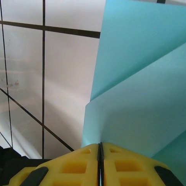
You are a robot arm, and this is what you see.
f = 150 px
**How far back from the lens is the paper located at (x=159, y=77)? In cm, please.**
It's about 7.0 centimetres away.

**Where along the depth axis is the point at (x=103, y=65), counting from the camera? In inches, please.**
Close to 3.8 inches.

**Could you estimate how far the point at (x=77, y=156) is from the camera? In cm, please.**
Its depth is about 7.2 centimetres.

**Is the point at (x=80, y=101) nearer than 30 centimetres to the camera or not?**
yes

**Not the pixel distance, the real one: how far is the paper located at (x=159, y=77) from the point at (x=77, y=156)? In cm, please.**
approx 5.4 centimetres

